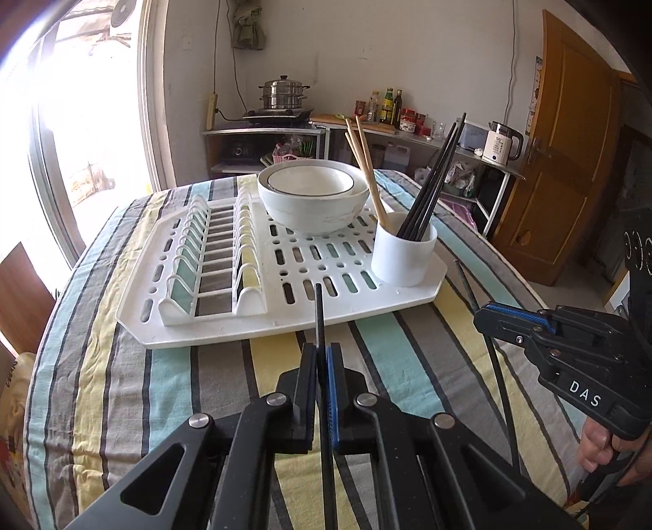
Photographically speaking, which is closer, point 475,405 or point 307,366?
point 307,366

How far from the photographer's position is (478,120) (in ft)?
3.762

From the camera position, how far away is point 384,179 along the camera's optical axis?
0.557 m

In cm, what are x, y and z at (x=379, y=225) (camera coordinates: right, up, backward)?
(6.1, 6.4, -25.6)

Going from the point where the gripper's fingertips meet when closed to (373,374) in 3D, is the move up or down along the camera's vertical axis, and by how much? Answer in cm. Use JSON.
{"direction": "down", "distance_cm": 4.3}

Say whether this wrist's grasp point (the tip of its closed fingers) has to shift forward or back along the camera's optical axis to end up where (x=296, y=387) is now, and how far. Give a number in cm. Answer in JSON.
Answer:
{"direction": "back", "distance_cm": 4.3}

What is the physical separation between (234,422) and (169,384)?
0.526 ft

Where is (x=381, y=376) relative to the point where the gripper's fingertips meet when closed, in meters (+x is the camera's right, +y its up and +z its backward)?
(0.052, -0.045, -0.076)

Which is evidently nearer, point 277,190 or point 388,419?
point 388,419

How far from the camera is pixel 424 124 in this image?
127.9 cm

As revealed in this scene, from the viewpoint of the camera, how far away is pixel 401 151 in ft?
4.409

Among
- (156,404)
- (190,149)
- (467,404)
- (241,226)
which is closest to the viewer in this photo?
(156,404)

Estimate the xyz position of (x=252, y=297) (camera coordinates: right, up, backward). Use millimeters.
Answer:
(-64, -11, -223)

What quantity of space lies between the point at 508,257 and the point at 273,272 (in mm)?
1755

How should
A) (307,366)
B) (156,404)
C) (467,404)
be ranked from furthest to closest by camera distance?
1. (467,404)
2. (156,404)
3. (307,366)

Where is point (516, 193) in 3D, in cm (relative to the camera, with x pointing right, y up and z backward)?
(116.2, 55.3, -109.3)

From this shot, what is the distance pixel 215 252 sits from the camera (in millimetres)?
307

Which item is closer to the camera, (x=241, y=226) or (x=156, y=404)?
(x=156, y=404)

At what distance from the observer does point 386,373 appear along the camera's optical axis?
0.209 meters

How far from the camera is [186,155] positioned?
1.119 m

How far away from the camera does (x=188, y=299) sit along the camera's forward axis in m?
0.236

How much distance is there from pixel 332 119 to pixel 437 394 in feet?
4.487

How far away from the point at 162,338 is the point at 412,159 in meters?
1.695

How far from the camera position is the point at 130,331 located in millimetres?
192

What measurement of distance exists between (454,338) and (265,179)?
1.008 ft

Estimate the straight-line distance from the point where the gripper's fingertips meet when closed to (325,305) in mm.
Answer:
122

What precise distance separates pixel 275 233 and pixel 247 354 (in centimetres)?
19.2
